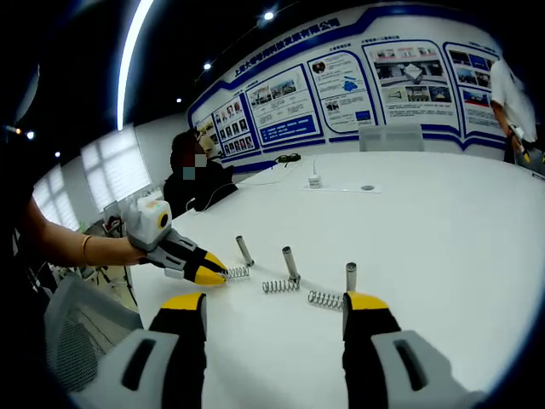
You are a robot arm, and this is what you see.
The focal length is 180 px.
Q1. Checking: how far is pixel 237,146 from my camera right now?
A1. around 339 centimeters

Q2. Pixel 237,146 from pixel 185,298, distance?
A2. around 364 centimeters

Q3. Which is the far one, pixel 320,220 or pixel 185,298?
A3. pixel 320,220

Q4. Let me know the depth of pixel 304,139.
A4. around 242 centimeters

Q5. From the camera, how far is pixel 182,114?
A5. around 400 centimeters

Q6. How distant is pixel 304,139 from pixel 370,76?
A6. around 133 centimeters

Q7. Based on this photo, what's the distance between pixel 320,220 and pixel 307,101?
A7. around 226 centimeters

